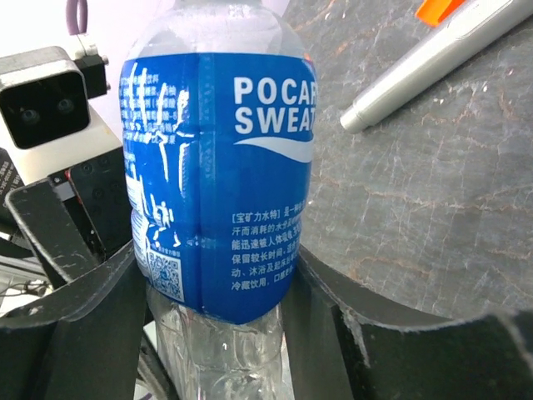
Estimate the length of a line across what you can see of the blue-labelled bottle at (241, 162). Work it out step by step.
True size: about 5.2 cm
Endpoints: (126, 162), (311, 162)
Size in pixels = 311 - 126 = 185 px
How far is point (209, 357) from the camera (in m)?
0.117
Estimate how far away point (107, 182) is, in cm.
19.5
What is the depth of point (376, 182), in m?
0.307
